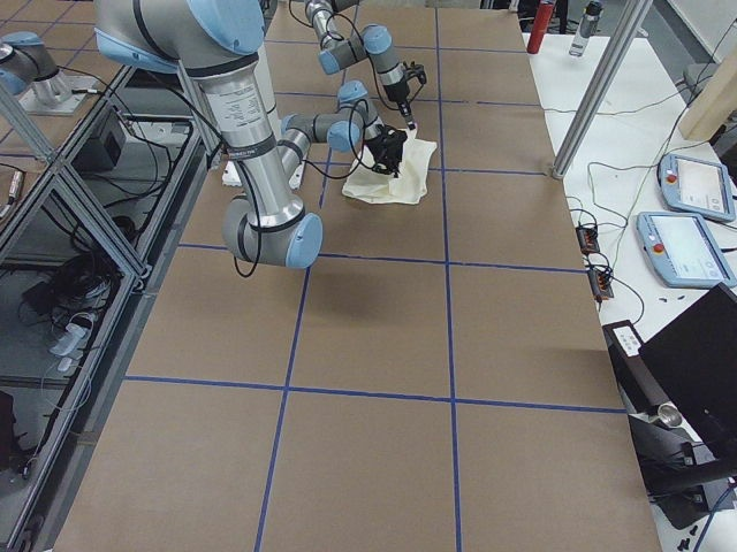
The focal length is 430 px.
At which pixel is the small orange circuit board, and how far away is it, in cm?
(587, 237), 138.0 cm
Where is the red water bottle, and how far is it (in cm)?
(542, 20), 197.1 cm
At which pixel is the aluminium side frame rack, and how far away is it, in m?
(85, 228), 1.776 m
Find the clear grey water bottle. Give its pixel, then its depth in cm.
(586, 30), 200.0 cm
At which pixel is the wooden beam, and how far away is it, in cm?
(715, 105), 159.1 cm
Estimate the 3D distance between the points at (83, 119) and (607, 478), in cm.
208.4
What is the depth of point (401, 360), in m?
1.065
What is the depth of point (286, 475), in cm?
91.4
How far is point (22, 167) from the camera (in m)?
1.504
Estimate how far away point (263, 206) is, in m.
0.798
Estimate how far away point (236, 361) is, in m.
1.061
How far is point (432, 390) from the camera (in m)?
1.020
